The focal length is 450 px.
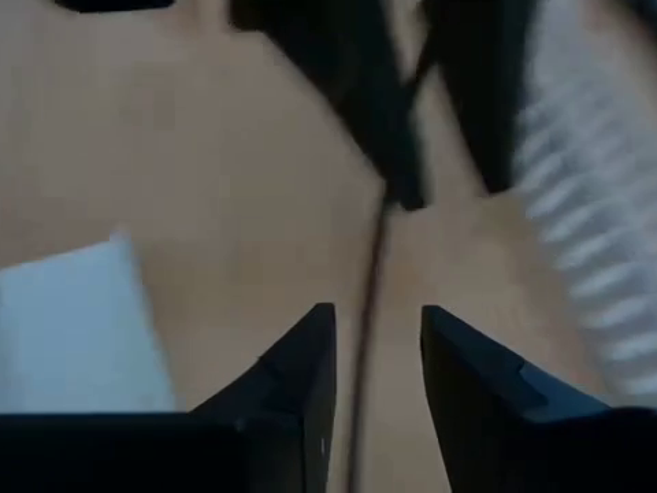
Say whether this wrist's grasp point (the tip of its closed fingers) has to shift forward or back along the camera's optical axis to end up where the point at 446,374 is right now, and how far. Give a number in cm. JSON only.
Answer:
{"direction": "back", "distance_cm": 2.7}

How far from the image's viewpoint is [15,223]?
0.17 m

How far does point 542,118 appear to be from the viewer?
0.21m

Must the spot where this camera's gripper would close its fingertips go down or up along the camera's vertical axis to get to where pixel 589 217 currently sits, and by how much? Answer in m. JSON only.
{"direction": "up", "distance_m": 0.032}

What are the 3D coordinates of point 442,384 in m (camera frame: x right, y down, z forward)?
(0.022, 0.026, 0.085)

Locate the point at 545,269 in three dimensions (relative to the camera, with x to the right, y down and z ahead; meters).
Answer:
(0.105, 0.011, 0.215)

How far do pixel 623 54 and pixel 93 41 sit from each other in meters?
0.36

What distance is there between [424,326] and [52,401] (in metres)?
0.13

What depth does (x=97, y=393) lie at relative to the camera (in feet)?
0.49

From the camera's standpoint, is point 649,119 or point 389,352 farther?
point 649,119

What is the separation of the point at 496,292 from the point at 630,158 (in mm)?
104

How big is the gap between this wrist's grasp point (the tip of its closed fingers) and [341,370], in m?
0.07

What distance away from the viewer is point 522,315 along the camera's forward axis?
0.653 feet

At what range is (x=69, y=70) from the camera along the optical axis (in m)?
0.21

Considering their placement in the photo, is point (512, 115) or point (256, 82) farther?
point (256, 82)

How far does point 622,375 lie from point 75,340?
0.715ft

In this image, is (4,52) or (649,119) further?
(649,119)

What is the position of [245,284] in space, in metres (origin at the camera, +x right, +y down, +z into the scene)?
(-0.033, 0.015, 0.179)

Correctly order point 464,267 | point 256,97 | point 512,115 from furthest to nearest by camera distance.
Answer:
point 256,97
point 464,267
point 512,115

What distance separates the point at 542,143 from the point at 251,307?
0.15 m

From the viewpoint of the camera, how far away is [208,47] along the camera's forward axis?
0.792 feet

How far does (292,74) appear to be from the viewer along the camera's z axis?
0.24m

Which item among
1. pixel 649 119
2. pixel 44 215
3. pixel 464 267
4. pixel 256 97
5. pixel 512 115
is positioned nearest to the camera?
pixel 512 115

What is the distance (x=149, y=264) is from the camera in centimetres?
17.5

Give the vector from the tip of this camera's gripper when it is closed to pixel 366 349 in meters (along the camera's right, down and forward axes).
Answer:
(0.003, 0.022, 0.067)

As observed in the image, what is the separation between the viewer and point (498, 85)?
0.399 feet
